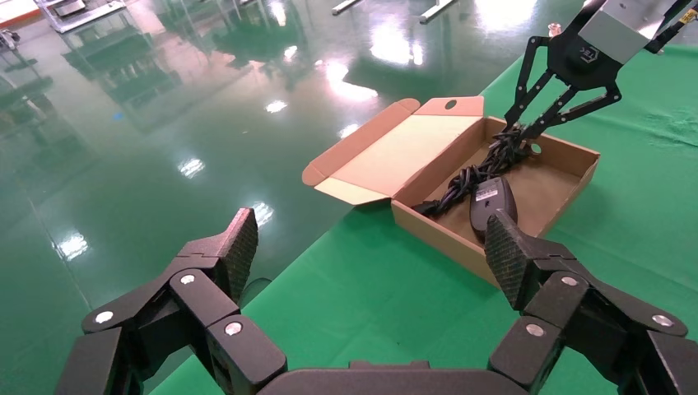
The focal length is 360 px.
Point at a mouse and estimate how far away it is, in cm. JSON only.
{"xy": [493, 197], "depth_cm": 49.2}
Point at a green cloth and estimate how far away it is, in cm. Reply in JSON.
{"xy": [374, 300], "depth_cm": 44.8}
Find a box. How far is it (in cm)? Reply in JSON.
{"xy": [396, 162], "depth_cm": 60.7}
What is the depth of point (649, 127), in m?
0.571
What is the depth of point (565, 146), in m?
0.515
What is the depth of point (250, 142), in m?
2.092
